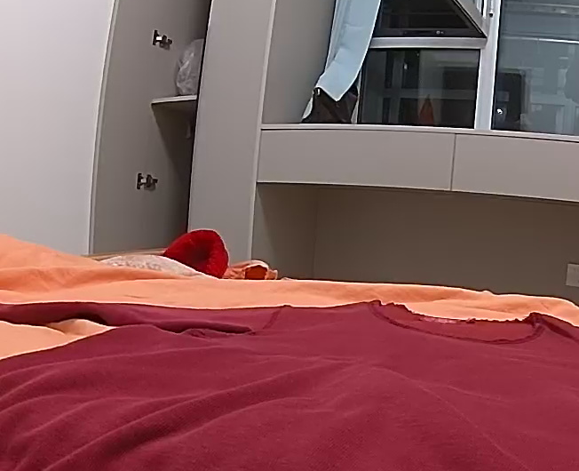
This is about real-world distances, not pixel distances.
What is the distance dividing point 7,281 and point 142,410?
0.593 meters

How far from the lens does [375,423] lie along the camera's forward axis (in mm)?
294

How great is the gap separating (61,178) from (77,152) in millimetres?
114

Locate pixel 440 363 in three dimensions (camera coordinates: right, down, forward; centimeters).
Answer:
(11.6, 9.8, 49.2)

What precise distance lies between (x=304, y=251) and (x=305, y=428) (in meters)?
2.438

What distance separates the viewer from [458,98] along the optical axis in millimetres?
2786

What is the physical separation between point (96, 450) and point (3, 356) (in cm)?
15.9

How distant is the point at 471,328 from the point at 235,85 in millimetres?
1912

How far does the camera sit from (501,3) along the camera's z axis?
2.739m

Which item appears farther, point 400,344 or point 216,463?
point 400,344

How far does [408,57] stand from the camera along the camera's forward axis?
288.7cm

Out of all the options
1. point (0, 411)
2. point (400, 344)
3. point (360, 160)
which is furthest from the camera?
point (360, 160)

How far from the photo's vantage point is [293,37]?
2.471m

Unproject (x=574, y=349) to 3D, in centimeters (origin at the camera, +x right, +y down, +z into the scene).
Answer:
(25.6, 10.0, 55.2)

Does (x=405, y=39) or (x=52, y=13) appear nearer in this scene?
(x=52, y=13)

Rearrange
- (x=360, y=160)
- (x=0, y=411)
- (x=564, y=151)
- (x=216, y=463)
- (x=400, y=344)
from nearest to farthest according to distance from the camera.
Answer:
(x=216, y=463) → (x=0, y=411) → (x=400, y=344) → (x=564, y=151) → (x=360, y=160)

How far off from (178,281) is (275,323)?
0.232m

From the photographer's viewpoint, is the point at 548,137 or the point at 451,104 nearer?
the point at 548,137

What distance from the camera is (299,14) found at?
249.5cm

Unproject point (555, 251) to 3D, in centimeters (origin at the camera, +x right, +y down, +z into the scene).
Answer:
(100.5, 4.5, 238.5)

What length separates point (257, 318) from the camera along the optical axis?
0.685m

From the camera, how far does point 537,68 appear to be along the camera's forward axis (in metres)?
2.697

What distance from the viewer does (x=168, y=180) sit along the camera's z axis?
9.010 feet
